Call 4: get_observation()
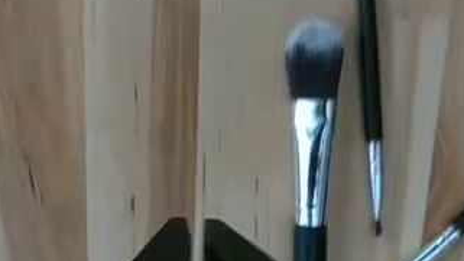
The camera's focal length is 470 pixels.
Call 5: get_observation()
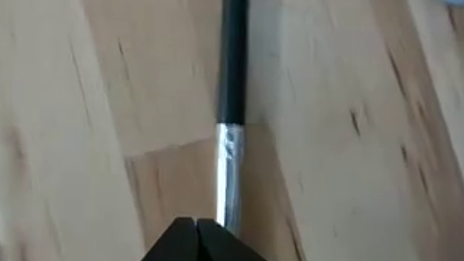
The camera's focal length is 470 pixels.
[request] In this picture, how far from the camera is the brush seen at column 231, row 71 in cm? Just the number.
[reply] 13.4
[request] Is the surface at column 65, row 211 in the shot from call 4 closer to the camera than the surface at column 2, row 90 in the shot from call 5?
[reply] no
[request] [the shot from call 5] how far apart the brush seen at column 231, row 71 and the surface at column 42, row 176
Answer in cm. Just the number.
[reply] 6.6
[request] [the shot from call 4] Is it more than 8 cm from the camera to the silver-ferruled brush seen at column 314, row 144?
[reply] yes
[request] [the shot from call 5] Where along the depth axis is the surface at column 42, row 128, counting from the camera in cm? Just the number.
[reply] 14.0
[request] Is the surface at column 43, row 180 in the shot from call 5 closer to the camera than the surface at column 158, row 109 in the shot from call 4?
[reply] yes
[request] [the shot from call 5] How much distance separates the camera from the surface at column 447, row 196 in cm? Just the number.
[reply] 13.1
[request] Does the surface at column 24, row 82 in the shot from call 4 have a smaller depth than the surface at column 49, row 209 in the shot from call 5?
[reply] no
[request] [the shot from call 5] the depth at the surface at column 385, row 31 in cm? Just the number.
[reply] 13.6
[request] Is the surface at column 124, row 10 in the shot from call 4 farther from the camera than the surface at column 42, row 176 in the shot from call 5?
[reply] yes
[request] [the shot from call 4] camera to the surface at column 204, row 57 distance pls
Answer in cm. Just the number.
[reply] 17.9
